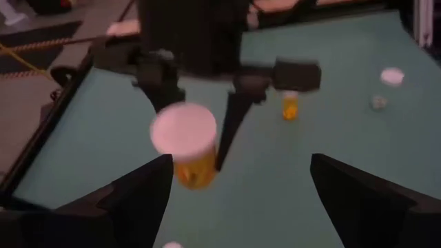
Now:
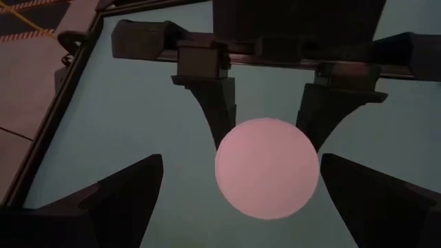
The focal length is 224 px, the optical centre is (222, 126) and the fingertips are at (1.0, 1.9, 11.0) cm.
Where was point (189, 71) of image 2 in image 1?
[144, 78]
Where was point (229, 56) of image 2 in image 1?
[177, 71]
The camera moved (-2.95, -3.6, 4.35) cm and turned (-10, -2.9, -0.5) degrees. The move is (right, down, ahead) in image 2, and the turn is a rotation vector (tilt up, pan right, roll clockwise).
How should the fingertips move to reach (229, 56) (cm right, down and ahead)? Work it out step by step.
Same point in image 1: (177, 71)
Lens distortion: small
With the camera's turn undone = (177, 71) rotated by (10, 2.9, 0.5) degrees = (187, 28)
Shift in x = 187 - 229 = -42 px
Pixels from centre = 187 - 222 = -35 px
Depth = (focal length * move right - pixels from centre * move ahead) / shift = (224 * (-2.95) - (-35) * 4.35) / (-42) = (-660.8 - (-152.25)) / (-42) = -508.55 / (-42) = 12.1 cm
Right of the camera = (x - centre x) * depth / focal length = (229 - 222) * 12.1 / 224 = 0.4 cm
Down from the camera = (y - centre y) * depth / focal length = (56 - 126) * 12.1 / 224 = -3.8 cm
Offset = (right, down, depth) - fingertips = (0.4, -3.8, 12.1) - (1.0, 1.9, 11.0) = (-0.6, -5.7, 1.1) cm
Would closing now pinch that exact spot? no
